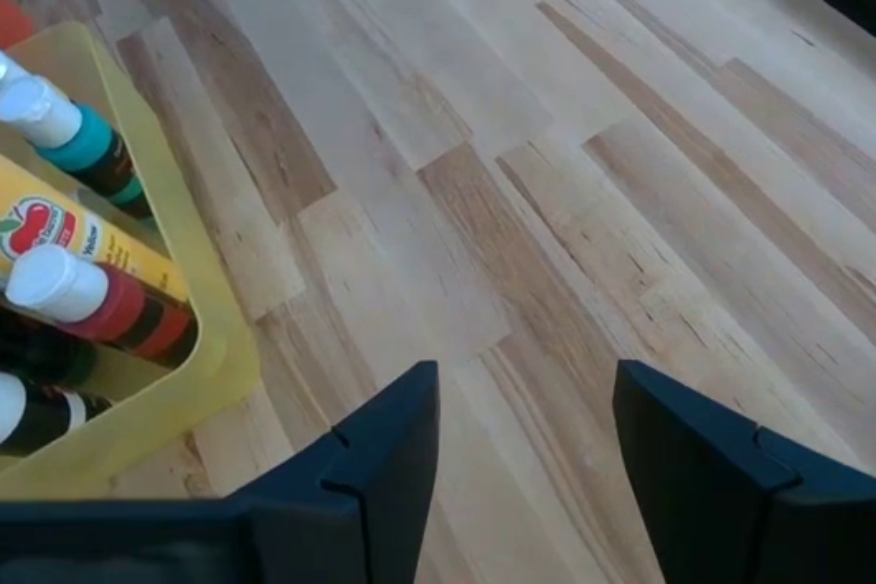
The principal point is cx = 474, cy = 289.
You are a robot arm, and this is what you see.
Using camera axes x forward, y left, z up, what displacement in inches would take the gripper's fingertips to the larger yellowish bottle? (3.8, 7.8, 1.8)
